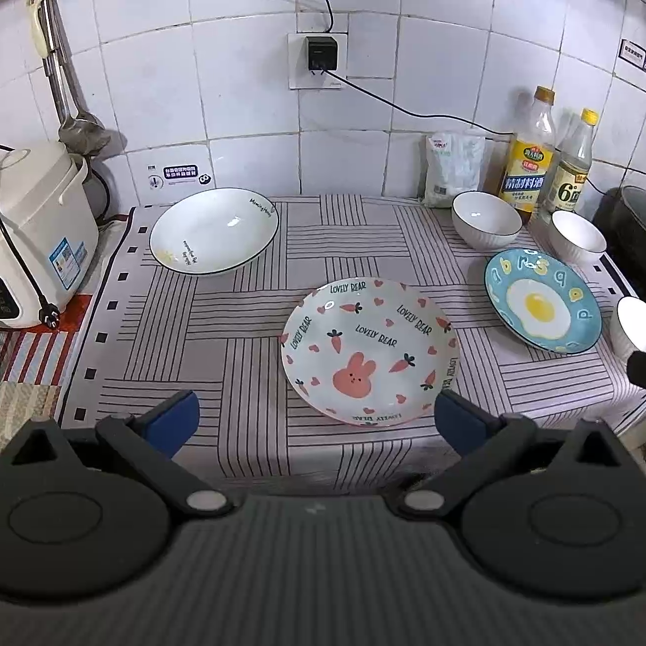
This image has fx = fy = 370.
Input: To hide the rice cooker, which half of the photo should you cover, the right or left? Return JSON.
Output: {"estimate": "left"}
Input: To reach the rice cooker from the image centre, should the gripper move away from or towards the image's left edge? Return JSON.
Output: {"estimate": "towards"}
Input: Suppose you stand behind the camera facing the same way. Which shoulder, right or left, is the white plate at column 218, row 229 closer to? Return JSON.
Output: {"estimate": "left"}
